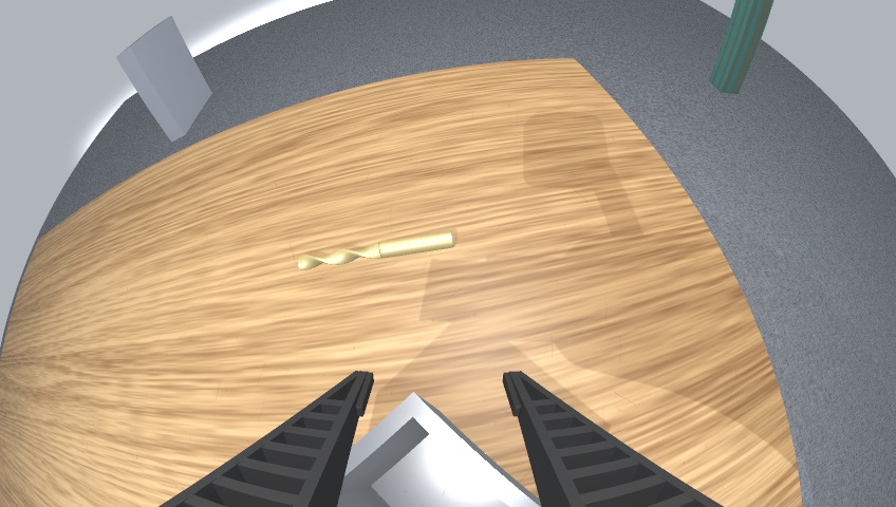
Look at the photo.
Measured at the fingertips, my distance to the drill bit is 13.5 cm.
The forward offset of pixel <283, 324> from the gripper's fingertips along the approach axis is 10.7 cm.
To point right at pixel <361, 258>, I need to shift 5.6 cm to the left and 1.0 cm up.
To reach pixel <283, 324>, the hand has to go left.
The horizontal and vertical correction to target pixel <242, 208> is 19.3 cm to the left and 4.8 cm up.
